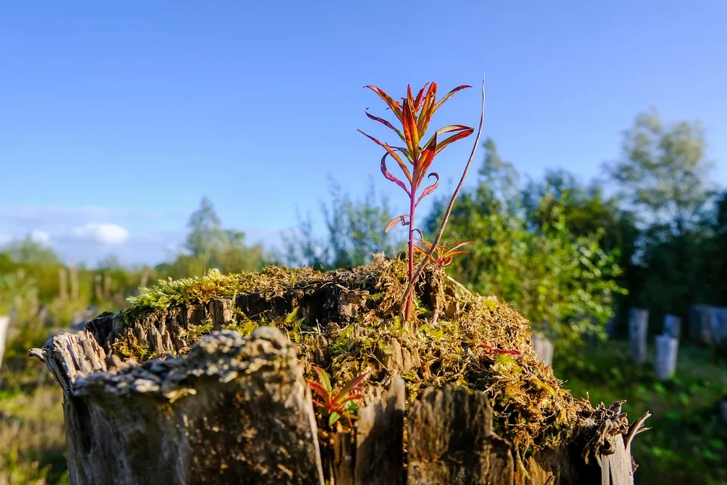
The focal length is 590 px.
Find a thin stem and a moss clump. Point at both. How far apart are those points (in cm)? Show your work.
Thin stem: pixel (449, 209), depth: about 33.6 cm
Moss clump: pixel (375, 338), depth: about 33.8 cm
Difference in the image plane: about 8.5 cm
Depth difference = 33.8 - 33.6 = 0.2 cm
Distance = sqrt(difference in the image plane^2 + depth difference^2) = sqrt(8.5^2 + 0.2^2) = 8.5 cm
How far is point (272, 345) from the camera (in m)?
0.29
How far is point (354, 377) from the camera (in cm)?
32.6
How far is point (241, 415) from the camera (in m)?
0.29
